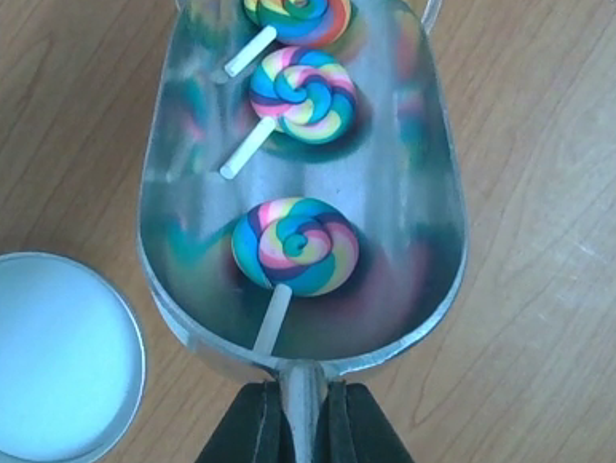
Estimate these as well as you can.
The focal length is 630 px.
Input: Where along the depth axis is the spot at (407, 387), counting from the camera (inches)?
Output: 9.8 inches or so.
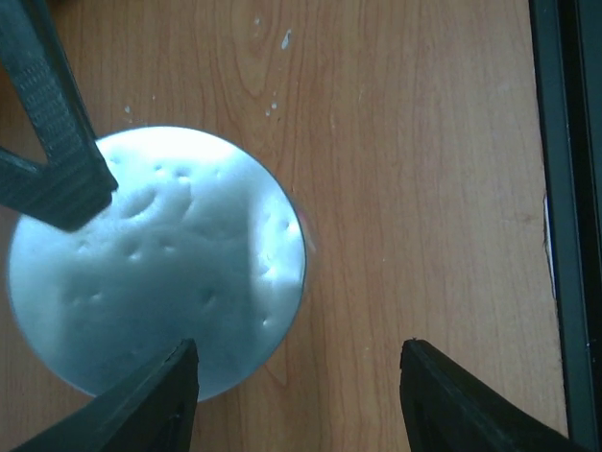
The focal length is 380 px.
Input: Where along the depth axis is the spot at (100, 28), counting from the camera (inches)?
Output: 8.4 inches or so.
